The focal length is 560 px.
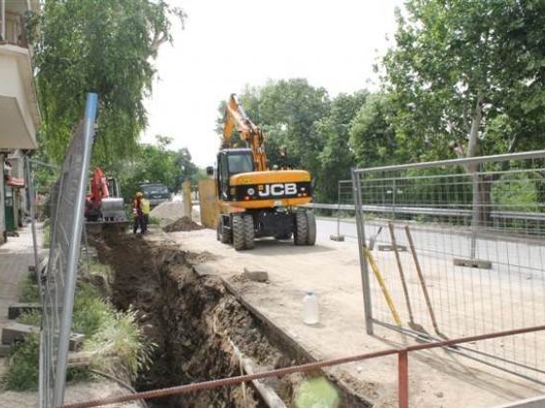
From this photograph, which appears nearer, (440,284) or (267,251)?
(440,284)

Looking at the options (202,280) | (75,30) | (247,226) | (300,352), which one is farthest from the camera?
(75,30)

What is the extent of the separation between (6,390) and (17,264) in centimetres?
853

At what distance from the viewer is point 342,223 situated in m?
21.6

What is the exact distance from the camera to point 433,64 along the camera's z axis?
53.8ft

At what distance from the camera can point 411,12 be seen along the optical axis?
18.2 m

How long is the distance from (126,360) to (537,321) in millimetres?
4583

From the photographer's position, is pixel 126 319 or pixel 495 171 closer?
pixel 495 171

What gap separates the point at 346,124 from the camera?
35.5m

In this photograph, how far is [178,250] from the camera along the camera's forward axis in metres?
15.3

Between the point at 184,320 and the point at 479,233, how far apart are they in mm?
6665

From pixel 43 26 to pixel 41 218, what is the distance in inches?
495

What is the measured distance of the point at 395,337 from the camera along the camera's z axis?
6.23 metres

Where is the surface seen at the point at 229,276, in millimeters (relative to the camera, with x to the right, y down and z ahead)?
(-812, 1359, 10446)

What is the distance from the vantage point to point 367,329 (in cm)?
643

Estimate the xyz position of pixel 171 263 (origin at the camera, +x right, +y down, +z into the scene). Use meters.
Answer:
(-2.51, 1.49, 13.84)

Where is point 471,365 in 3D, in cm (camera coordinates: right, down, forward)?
(188, 153, 532)

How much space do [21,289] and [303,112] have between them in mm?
38516

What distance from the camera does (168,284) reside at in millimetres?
12703

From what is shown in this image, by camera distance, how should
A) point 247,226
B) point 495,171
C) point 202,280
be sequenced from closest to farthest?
point 495,171, point 202,280, point 247,226

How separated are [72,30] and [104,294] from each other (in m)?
11.4

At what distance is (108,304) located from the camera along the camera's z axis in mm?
8496
